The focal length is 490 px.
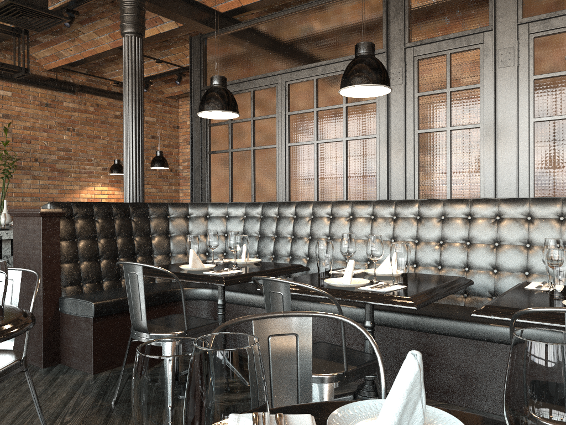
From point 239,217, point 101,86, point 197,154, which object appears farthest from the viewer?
point 101,86

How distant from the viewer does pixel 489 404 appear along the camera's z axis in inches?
107

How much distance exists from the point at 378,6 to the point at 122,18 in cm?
249

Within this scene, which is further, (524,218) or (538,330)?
(524,218)

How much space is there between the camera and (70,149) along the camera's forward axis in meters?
8.56

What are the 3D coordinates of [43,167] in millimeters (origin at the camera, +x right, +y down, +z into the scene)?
(-4003, -754, 8209)

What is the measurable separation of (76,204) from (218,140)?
1859mm

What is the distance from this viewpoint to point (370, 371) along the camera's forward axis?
2183 millimetres

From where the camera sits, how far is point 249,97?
5.07 m

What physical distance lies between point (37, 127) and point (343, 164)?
5.99 meters

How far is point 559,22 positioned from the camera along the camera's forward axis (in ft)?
11.1

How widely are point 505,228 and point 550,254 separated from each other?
114 centimetres

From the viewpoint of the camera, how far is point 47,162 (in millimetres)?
8255

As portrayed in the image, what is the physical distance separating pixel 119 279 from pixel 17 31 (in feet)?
13.4

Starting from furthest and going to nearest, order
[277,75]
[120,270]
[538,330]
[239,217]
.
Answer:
[277,75], [239,217], [120,270], [538,330]

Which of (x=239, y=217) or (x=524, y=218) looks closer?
(x=524, y=218)

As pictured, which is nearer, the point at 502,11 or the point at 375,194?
the point at 502,11

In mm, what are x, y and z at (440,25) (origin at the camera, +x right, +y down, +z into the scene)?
(1250, -1478, 3884)

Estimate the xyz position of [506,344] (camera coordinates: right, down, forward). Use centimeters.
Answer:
(121, 71, 266)

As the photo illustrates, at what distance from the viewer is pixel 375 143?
4.23m

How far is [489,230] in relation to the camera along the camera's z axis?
127 inches

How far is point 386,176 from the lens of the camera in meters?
4.13

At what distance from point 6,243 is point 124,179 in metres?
2.28
